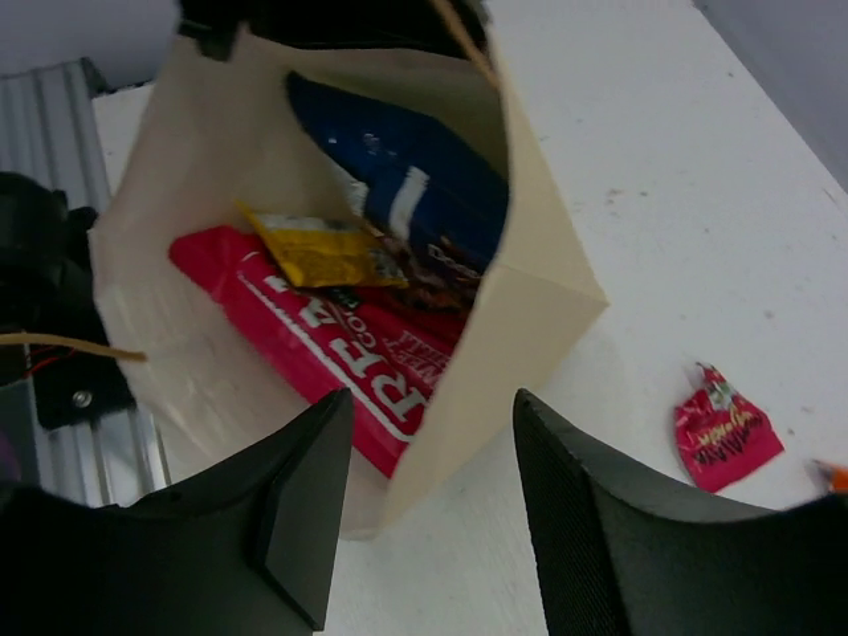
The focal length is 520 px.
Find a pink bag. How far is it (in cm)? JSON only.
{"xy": [343, 359], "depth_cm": 28.0}
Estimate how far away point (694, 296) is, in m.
0.48
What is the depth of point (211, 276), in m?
0.30
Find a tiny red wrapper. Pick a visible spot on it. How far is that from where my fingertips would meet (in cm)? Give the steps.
Where the fingertips would meet: at (429, 389), depth ≈ 14.9 cm
Tiny red wrapper: at (721, 431), depth ≈ 42.2 cm
Ahead = object depth - fingertip depth = 42.2 - 14.9 = 27.3 cm
Right of the fingertips ≈ 23.5 cm
Down from the fingertips ≈ 6.8 cm
Total distance = √(ahead² + right² + down²) = √(27.3² + 23.5² + 6.8²) = 36.7 cm
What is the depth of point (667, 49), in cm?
60.3
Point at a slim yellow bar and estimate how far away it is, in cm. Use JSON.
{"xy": [326, 251], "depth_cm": 33.3}
